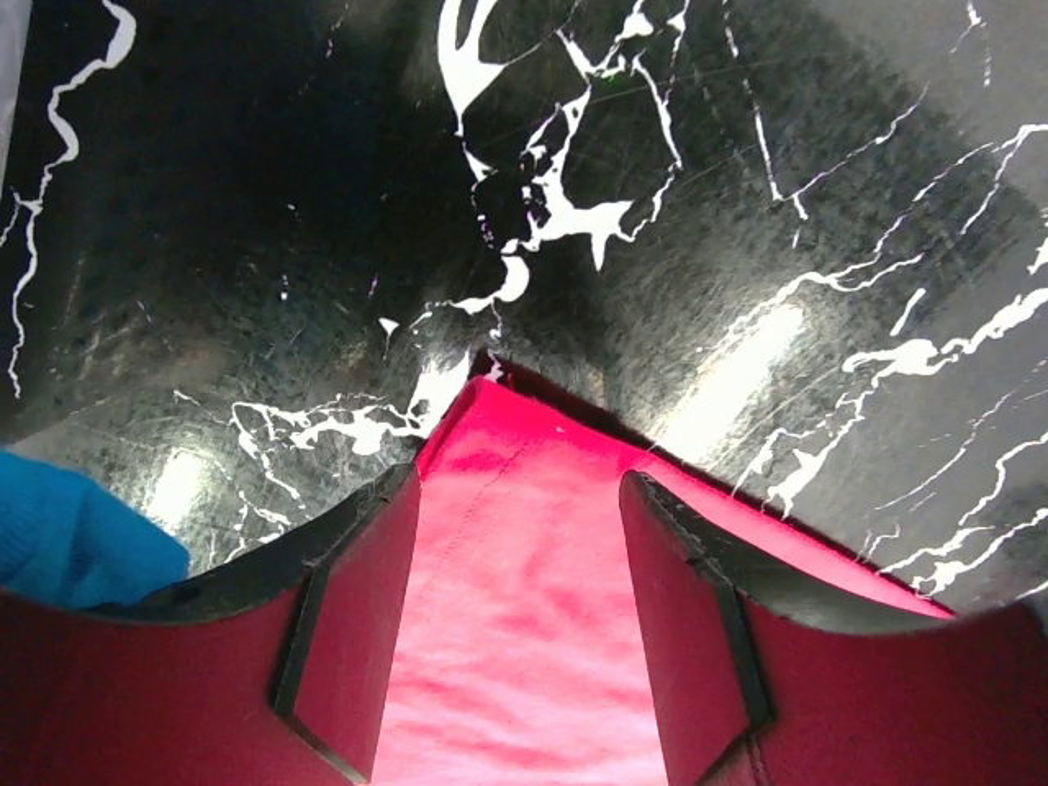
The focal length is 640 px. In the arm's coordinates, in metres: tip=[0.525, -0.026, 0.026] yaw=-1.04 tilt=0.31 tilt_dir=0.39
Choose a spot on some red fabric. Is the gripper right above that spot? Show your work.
Red fabric: pixel (518, 683)
Where the gripper would land: (517, 460)
Gap right in the image ≈ 0.001 m
Gap up in the image ≈ -0.093 m
Image right, in the arm's axes = (cos(yaw), sin(yaw)) = (cos(-1.04), sin(-1.04)) = (0.506, -0.862)
Image up, in the arm's axes = (-sin(yaw), cos(yaw)) = (0.862, 0.506)
Move = gap right × image right + gap up × image up = 0.001 × (0.506, -0.862) + (-0.093) × (0.862, 0.506) = (-0.080, -0.048) m
Target = tip + move = (0.525, -0.026) + (-0.080, -0.048) = (0.445, -0.074) m
Distance to move = √((-0.080)² + (-0.048)²) = 0.093 m
Lined up (within 0.02 m)? 0.093 ≥ 0.02, so no
